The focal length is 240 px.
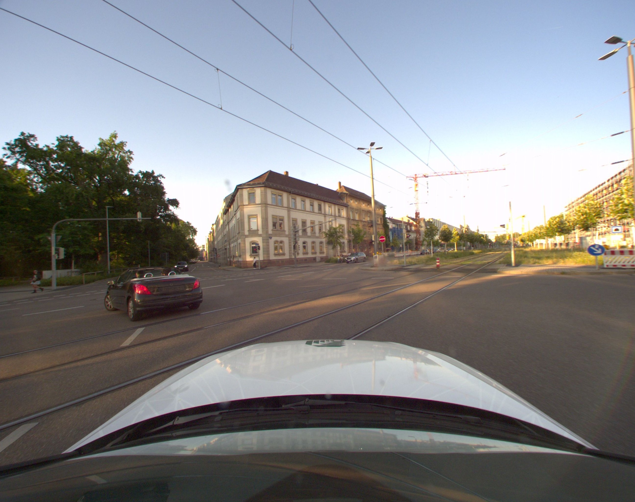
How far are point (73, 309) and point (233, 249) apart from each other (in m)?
38.7

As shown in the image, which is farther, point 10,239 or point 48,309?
point 10,239

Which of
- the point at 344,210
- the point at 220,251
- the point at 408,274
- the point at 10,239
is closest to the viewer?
the point at 408,274

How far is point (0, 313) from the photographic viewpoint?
29.6 feet

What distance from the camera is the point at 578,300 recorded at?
6229 millimetres

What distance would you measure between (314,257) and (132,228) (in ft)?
94.2

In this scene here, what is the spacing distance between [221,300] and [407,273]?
1110 centimetres

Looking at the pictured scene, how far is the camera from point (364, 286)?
33.8 ft

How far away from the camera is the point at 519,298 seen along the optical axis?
6.63m

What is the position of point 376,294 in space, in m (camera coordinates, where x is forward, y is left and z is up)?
(8.04, -1.86, -1.52)

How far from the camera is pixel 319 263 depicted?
39.7 m

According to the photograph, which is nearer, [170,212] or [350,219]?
[170,212]

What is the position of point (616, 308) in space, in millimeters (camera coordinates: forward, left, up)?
(5309, -6581, -1309)

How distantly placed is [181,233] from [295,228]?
48763 millimetres

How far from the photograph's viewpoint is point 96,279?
22.6 meters

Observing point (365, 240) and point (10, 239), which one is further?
point (365, 240)

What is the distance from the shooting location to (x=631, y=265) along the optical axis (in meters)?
12.4

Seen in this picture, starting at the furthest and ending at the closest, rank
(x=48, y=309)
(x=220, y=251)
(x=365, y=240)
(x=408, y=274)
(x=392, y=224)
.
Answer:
(x=220, y=251) > (x=392, y=224) > (x=365, y=240) > (x=408, y=274) > (x=48, y=309)

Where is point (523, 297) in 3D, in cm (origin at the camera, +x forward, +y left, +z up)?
(676, -574, -136)

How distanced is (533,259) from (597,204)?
416 inches

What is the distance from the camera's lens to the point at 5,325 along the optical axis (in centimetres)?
652

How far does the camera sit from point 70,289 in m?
18.1

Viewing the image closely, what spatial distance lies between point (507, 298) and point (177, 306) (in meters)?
8.99
